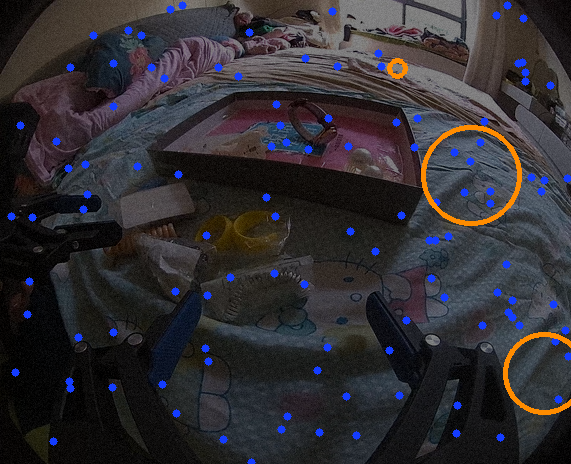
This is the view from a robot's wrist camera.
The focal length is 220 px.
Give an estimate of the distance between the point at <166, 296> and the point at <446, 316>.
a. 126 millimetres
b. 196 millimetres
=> b
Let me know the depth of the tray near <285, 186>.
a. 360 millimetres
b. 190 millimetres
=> b
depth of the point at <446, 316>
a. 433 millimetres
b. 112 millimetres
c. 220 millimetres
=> b
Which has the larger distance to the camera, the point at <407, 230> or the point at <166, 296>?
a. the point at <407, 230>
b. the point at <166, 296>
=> a
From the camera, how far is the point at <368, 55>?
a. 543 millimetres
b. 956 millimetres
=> b
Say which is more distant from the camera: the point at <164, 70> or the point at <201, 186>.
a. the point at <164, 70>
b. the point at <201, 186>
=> a
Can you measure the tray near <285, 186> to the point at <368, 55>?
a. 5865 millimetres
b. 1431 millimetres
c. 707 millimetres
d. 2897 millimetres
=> b
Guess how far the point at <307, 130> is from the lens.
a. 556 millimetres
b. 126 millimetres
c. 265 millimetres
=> c
